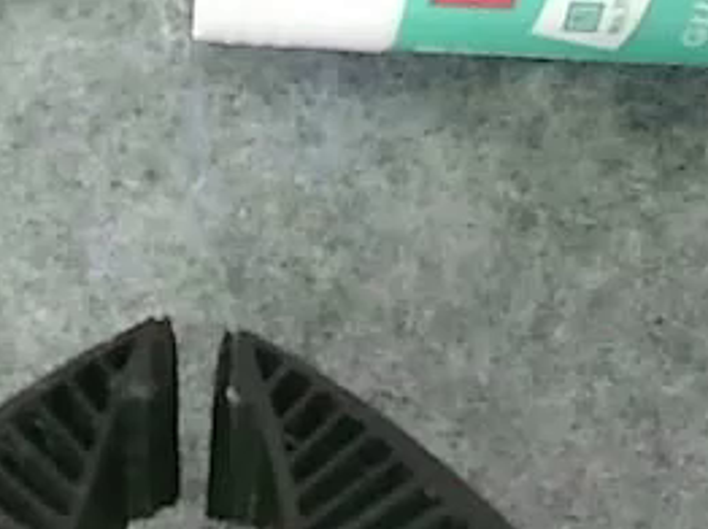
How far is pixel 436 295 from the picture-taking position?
0.141 meters

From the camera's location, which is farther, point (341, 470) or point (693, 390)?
point (693, 390)

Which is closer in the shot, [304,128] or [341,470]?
[341,470]

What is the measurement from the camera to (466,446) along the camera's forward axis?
0.142 metres

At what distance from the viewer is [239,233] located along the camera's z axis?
137mm

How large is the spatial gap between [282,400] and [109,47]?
4.5 centimetres

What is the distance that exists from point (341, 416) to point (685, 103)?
63 millimetres

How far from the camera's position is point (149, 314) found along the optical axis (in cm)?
13.5

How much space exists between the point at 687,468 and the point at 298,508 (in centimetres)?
6.1

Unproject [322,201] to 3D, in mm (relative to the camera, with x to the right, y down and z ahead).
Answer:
(-4, -7, 139)

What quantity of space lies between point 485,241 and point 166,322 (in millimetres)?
39

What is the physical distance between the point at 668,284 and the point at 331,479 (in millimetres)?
58

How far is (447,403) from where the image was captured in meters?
0.142

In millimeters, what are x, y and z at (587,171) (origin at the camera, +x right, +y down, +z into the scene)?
(27, -11, 145)

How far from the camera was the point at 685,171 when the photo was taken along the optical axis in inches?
5.80

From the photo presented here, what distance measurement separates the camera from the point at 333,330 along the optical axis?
0.456ft

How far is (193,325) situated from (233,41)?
0.105ft

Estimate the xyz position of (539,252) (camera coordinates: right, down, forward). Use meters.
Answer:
(0.022, -0.001, 0.144)

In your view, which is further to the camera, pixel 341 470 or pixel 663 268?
pixel 663 268

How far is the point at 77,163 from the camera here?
5.26 inches

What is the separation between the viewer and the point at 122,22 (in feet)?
0.442
